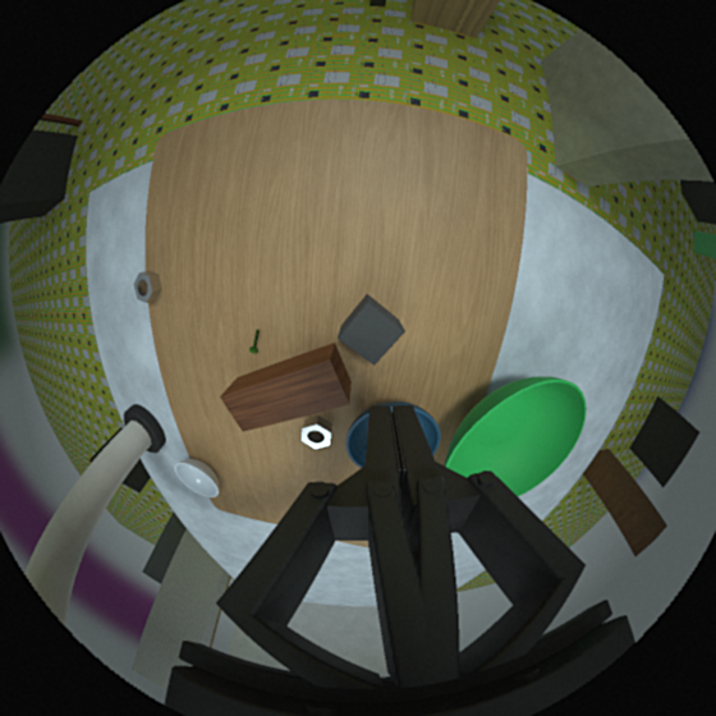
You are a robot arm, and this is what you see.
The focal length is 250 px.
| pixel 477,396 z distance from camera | 26.1 cm. |
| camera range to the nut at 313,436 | 27.8 cm. |
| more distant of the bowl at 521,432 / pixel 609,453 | Pixel 609,453. |
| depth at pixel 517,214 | 17.9 cm. |
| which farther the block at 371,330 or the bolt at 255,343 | The bolt. |
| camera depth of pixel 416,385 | 25.5 cm. |
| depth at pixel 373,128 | 15.4 cm. |
